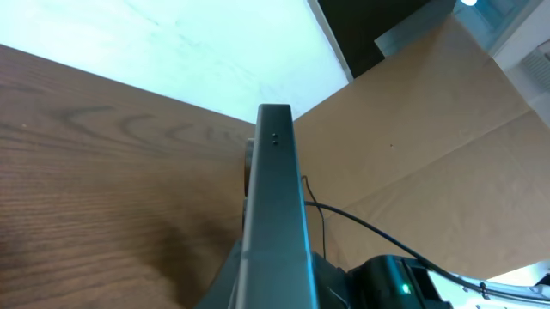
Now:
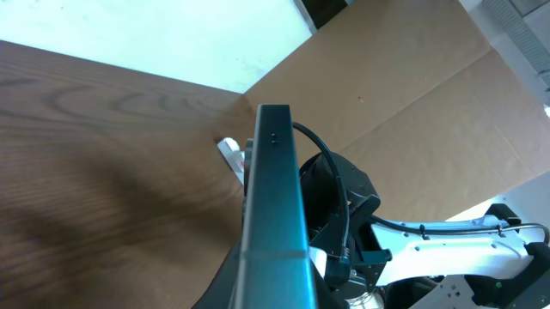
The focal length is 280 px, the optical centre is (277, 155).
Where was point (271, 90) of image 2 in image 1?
[306, 130]
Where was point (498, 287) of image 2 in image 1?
out of view
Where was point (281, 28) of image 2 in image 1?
[321, 76]
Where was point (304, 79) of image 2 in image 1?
[338, 123]
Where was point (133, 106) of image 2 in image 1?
[184, 135]
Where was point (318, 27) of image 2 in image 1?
[355, 77]
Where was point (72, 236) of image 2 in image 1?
[125, 246]
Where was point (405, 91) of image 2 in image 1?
[438, 143]
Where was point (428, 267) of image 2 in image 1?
out of view
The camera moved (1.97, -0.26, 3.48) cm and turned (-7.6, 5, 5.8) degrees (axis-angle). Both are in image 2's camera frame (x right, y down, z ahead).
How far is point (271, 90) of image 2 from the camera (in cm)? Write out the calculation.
Same point in image 1: (306, 130)
Lens distortion: small
Corrected for the turn = (306, 130) rotated by (7.6, -5, -5.8) degrees = (277, 91)
Parallax in x = 277 - 271 = 6 px, too small to triangulate
Depth by eye ≈ 110.8 cm
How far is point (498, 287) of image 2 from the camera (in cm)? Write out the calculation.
Same point in image 1: out of view, so can't triangulate
Depth by eye ≈ 34.3 cm
